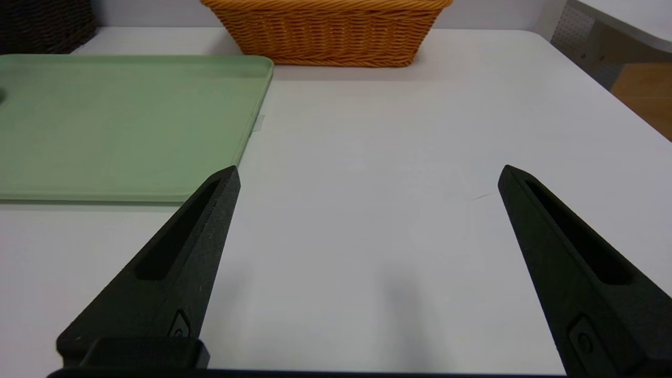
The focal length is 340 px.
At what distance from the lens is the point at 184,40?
53.3cm

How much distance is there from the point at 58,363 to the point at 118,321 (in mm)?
168

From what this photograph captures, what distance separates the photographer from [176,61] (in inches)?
17.72

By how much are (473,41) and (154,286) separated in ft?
1.893

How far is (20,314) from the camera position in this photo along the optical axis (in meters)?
0.194

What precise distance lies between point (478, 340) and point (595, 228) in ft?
0.450

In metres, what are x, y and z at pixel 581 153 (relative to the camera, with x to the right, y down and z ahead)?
(0.225, -0.035, 0.312)

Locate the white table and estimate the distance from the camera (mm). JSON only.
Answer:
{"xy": [394, 132], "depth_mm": 337}

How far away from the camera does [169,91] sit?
394 mm

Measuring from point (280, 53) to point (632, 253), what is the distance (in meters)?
0.414

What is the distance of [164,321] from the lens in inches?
2.60

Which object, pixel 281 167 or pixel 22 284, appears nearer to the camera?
pixel 22 284

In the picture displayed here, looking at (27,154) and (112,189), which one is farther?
(27,154)

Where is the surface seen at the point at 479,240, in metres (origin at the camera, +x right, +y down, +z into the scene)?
(0.098, 0.035, 0.237)

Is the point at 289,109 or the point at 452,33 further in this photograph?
the point at 452,33

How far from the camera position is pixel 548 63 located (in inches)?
18.24

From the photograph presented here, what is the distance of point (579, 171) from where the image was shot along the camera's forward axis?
0.292 m

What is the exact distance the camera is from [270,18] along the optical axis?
0.394m
